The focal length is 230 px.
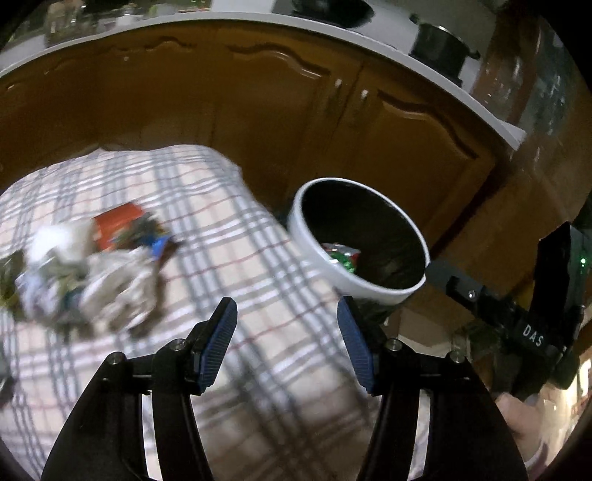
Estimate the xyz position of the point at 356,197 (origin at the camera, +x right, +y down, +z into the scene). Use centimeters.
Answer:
(11.5, -7.5, 35.1)

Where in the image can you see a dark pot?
[440, 48]

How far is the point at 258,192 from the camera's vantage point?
2.610 feet

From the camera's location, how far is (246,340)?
16.7 centimetres

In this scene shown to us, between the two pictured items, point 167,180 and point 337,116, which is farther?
point 337,116

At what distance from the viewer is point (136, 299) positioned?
0.441ft

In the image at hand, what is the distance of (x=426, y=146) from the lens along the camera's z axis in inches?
18.86

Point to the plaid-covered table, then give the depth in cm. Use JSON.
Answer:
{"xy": [237, 259], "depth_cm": 22.0}

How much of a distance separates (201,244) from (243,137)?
1.877 feet

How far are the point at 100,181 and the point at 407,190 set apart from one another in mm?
705

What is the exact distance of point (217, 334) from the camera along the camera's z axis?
0.283ft

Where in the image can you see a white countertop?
[370, 37]

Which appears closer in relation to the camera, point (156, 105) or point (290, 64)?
point (290, 64)

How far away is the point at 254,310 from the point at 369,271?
0.26 metres

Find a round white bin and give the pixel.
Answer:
(318,242)

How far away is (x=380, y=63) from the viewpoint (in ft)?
1.28

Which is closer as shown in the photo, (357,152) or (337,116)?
(337,116)

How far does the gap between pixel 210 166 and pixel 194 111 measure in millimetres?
555

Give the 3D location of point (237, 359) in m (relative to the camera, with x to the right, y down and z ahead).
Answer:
(-0.036, 0.086, 0.153)

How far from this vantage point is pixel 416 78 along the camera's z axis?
14.82 inches

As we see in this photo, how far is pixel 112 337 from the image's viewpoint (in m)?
0.13
